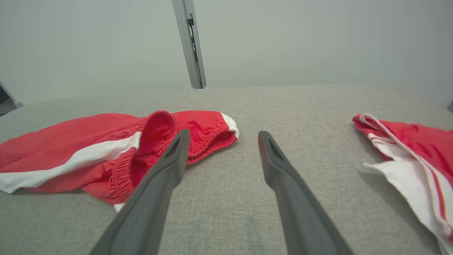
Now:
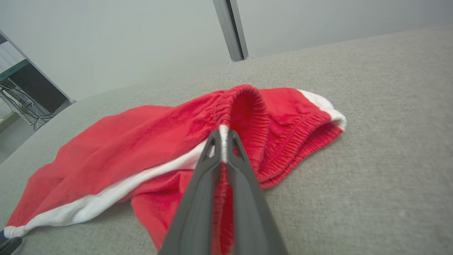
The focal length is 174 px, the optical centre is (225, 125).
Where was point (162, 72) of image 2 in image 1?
[125, 88]
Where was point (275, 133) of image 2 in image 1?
[200, 137]
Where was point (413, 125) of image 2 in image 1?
[279, 138]
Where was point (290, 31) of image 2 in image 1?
[239, 72]
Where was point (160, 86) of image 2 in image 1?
[124, 100]
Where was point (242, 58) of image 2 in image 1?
[201, 86]
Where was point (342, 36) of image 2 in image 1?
[277, 82]
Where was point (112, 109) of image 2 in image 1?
[74, 114]
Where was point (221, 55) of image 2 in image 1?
[183, 82]
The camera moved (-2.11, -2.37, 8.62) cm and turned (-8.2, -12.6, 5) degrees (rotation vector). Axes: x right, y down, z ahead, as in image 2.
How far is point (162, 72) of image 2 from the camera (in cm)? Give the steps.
In image 1: (125, 88)
Lens distortion: small
Corrected for the turn = (125, 88) rotated by (8.2, 12.6, -5) degrees = (165, 73)
Parallax in x = 165 - 162 = 3 px, too small to triangulate
Depth ~ 70.5 cm
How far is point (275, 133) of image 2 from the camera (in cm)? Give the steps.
In image 1: (200, 137)
Lens distortion: small
Corrected for the turn = (200, 137) rotated by (8.2, 12.6, -5) degrees = (239, 112)
Parallax in x = 239 - 275 = -36 px
Pixels from centre = 239 - 225 = 14 px
Depth = (focal length * move right - pixels from centre * move ahead) / parallax = (174 * (-2.11) - 14 * 8.62) / (-36) = (-367.14 - 120.68) / (-36) = -487.82 / (-36) = 13.6 cm
